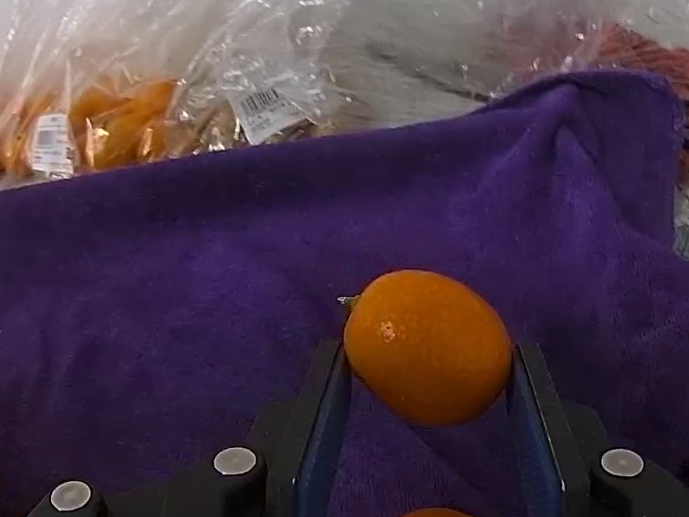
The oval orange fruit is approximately 3.4 cm in width.
